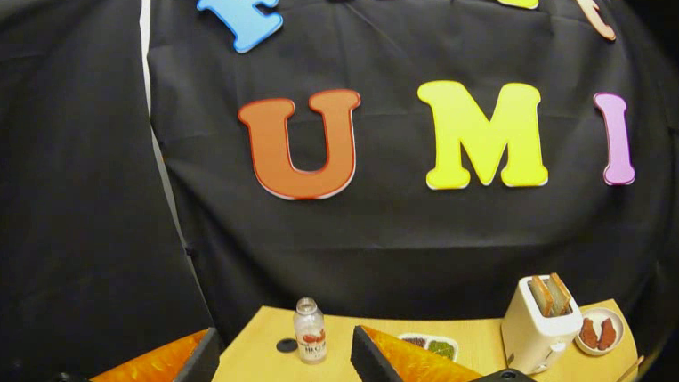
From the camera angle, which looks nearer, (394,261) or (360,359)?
(360,359)

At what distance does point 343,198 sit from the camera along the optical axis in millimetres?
651

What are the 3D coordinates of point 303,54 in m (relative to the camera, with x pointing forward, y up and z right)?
(0.647, 0.397, -0.078)

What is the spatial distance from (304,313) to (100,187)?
62.8 centimetres

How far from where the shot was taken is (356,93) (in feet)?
2.077

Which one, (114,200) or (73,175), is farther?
(114,200)

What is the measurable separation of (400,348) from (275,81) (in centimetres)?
70.8

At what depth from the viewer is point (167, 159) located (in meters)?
0.732

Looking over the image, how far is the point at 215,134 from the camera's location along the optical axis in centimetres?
71.6

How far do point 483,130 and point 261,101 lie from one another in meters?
0.542

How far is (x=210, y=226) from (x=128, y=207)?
25.4 cm

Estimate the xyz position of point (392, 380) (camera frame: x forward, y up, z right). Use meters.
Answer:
(0.086, -0.081, 0.024)

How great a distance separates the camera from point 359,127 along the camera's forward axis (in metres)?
0.638

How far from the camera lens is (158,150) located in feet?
2.402

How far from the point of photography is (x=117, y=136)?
1.936 feet

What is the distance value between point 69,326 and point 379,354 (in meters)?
0.819

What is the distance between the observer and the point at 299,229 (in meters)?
0.669

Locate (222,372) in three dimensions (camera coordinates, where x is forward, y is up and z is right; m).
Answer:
(0.426, -0.417, -0.221)

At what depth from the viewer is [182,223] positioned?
77.5 cm

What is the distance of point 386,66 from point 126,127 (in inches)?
28.22

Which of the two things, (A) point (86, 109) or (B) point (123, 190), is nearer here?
(A) point (86, 109)
